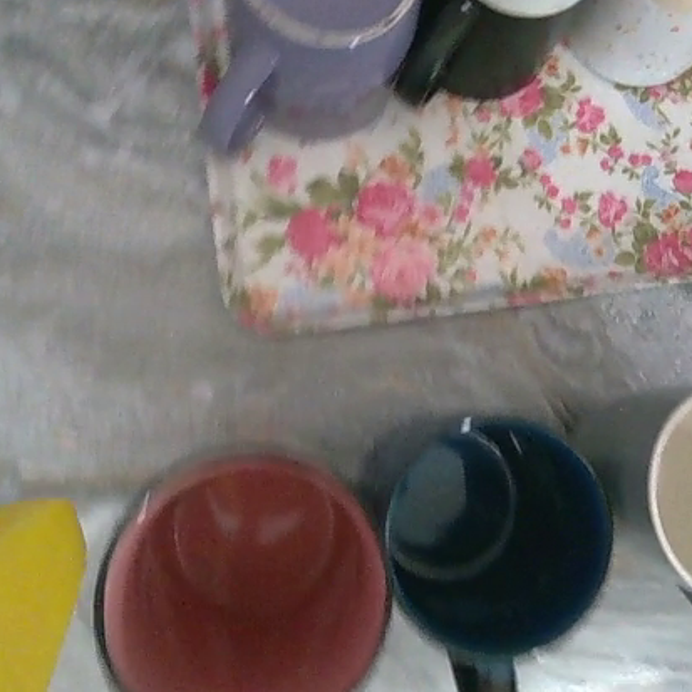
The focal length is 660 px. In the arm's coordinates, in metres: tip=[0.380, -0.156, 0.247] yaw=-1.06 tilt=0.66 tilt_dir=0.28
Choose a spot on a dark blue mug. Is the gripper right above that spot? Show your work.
Dark blue mug: at (496, 550)
Going straight down, the gripper lands at: (323, 473)
Gap right in the picture ≈ 0.093 m
Gap up in the picture ≈ -0.046 m
Picture right, in the arm's axes = (cos(yaw), sin(yaw)) = (cos(-1.06), sin(-1.06)) = (0.489, -0.872)
Picture up, in the arm's axes = (-sin(yaw), cos(yaw)) = (0.872, 0.489)
Move = gap right × picture right + gap up × picture up = 0.093 × (0.489, -0.872) + (-0.046) × (0.872, 0.489) = (0.005, -0.104) m
Goal = tip + move = (0.380, -0.156) + (0.005, -0.104) = (0.385, -0.260) m
Length of the move = √(0.005² + (-0.104)²) = 0.104 m
Lined up (within 0.02 m)? 0.104 ≥ 0.02, so no
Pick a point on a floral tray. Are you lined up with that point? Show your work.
Floral tray: at (575, 188)
Going straight down, the gripper lands at: (323, 473)
Gap right in the picture ≈ 0.142 m
Gap up in the picture ≈ 0.138 m
Picture right, in the arm's axes = (cos(yaw), sin(yaw)) = (cos(-1.06), sin(-1.06)) = (0.489, -0.872)
Picture up, in the arm's axes = (-sin(yaw), cos(yaw)) = (0.872, 0.489)
Move = gap right × picture right + gap up × picture up = 0.142 × (0.489, -0.872) + 0.138 × (0.872, 0.489) = (0.190, -0.056) m
Goal = tip + move = (0.380, -0.156) + (0.190, -0.056) = (0.570, -0.212) m
Length of the move = √(0.190² + (-0.056)²) = 0.198 m
Lined up (within 0.02 m)? 0.198 ≥ 0.02, so no
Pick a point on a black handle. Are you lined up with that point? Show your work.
Black handle: at (433, 51)
Going straight down, the gripper lands at: (323, 473)
Gap right in the picture ≈ 0.049 m
Gap up in the picture ≈ 0.175 m
Picture right, in the arm's axes = (cos(yaw), sin(yaw)) = (cos(-1.06), sin(-1.06)) = (0.489, -0.872)
Picture up, in the arm's axes = (-sin(yaw), cos(yaw)) = (0.872, 0.489)
Move = gap right × picture right + gap up × picture up = 0.049 × (0.489, -0.872) + 0.175 × (0.872, 0.489) = (0.177, 0.043) m
Goal = tip + move = (0.380, -0.156) + (0.177, 0.043) = (0.557, -0.113) m
Length of the move = √(0.177² + 0.043²) = 0.182 m
Lined up (within 0.02 m)? 0.182 ≥ 0.02, so no
